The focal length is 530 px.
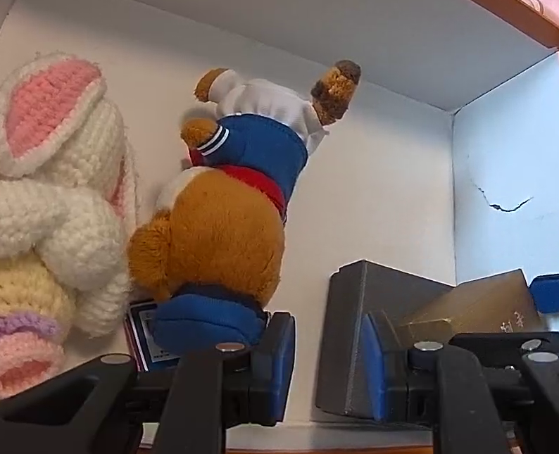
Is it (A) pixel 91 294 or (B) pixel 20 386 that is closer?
(B) pixel 20 386

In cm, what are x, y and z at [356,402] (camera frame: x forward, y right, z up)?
(22.9, 3.4, -8.1)

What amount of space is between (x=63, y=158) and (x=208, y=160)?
59mm

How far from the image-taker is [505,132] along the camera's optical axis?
297 millimetres

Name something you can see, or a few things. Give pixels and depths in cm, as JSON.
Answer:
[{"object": "brown plush bear", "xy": [227, 216], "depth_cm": 19.8}, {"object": "grey box", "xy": [367, 293], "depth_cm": 24.8}, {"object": "gold box", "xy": [480, 304], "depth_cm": 22.2}, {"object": "crocheted rabbit", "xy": [29, 195], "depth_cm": 14.9}]

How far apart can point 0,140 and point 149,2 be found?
6.30 inches

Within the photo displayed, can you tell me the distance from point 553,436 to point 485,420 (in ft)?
0.039

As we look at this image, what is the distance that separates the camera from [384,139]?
31.8 cm

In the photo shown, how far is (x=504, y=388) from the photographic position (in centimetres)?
8.5

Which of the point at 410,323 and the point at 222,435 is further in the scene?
the point at 410,323

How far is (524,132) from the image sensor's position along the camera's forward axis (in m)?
0.282

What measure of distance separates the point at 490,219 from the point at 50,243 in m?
0.243

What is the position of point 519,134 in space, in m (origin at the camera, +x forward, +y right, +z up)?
(0.285, 0.142, 0.054)

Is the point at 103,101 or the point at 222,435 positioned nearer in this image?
the point at 222,435

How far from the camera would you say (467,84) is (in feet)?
1.027

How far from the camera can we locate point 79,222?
0.162m

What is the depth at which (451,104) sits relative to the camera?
33.9cm

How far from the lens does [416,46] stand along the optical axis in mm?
285
